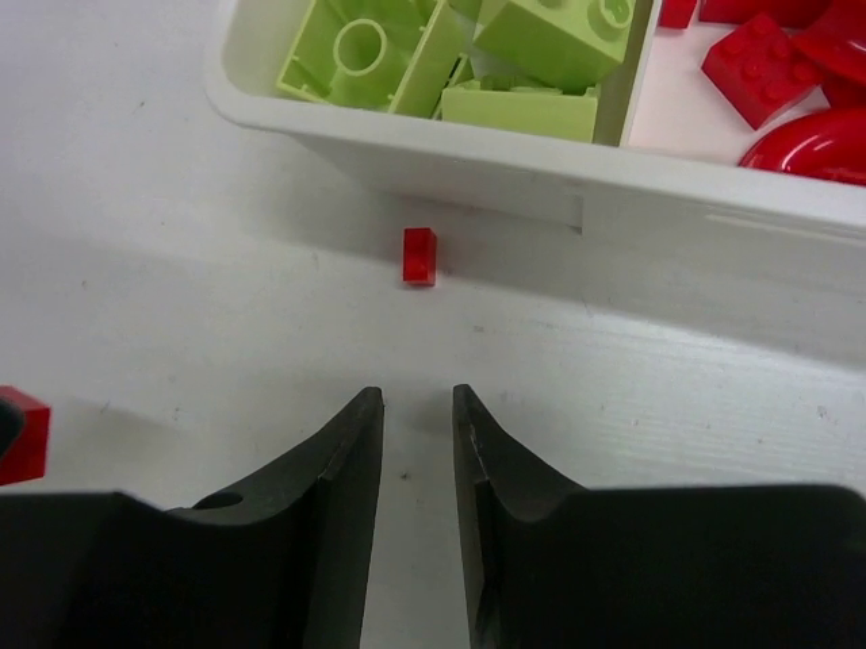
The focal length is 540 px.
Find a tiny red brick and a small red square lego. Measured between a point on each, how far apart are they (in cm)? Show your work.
Tiny red brick: pixel (755, 66), depth ≈ 13.4 cm
Small red square lego: pixel (22, 465), depth ≈ 10.7 cm
Gap across the image ≈ 19.0 cm
Depth gap = 13.4 - 10.7 = 2.7 cm
Distance = sqrt(gap across the image^2 + depth gap^2) = sqrt(19.0^2 + 2.7^2) = 19.2 cm
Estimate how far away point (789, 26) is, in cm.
14.1
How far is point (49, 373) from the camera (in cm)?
19.2
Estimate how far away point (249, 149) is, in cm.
18.2
